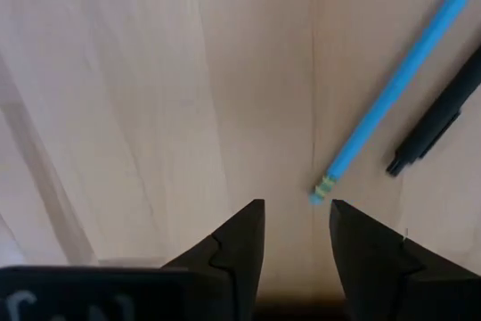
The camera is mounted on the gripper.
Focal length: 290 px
Prompt: To swap the places of the dark pen at (x=440, y=116) and the blue pencil at (x=365, y=127), which way in the image must the blue pencil at (x=365, y=127) move, right or left?
1: left 2: right
Response: 2

Prompt: If a finger tracing straight across the picture must touch the blue pencil at (x=365, y=127) before the dark pen at (x=440, y=116), does it start from the left or right?
1: left 2: right
Response: 1

